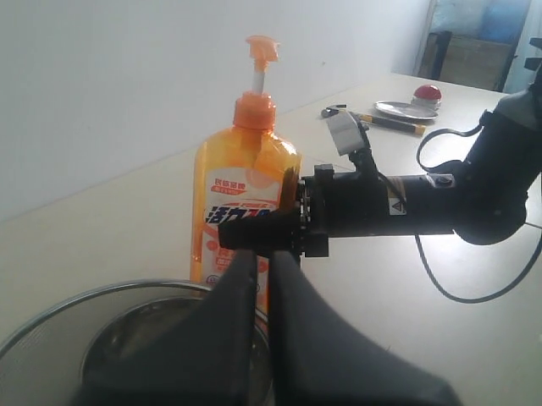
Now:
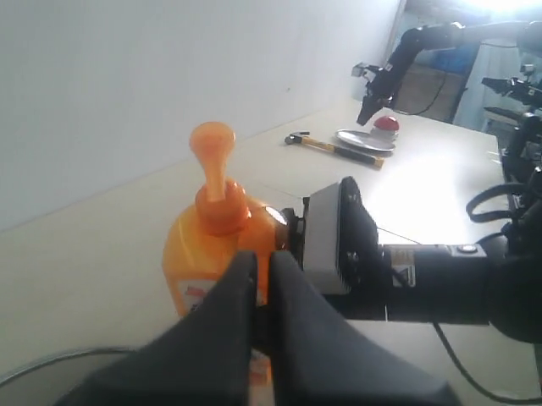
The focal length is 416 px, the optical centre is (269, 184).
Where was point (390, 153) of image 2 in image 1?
[432, 121]
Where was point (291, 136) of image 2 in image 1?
[327, 109]
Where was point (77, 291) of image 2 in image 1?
[129, 247]
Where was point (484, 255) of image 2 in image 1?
moved
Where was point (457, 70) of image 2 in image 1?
[505, 39]
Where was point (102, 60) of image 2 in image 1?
[141, 35]
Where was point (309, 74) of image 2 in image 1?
[345, 47]
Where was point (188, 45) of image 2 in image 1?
[221, 18]
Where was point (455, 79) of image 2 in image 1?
[503, 47]
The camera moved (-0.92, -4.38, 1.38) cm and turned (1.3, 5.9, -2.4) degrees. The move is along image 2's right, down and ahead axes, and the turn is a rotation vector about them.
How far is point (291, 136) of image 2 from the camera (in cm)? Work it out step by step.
In image 1: (327, 109)
Lens distortion: small
Corrected for the turn = (327, 109) rotated by (-1.3, -5.9, 2.4) degrees = (287, 121)
Parallax in y = 121 - 136 = -15 px
Pixels from centre = 121 - 184 = -63 px
Depth = (focal length · move down - pixels from centre · move ahead) / parallax = (416 · (-4.38) - (-63) · 1.38) / (-15) = (-1822.08 - (-86.94)) / (-15) = -1735.14 / (-15) = 115.7 cm
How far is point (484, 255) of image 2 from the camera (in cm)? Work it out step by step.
In image 1: it moved, so can't triangulate
Depth by eye ≈ 29.2 cm
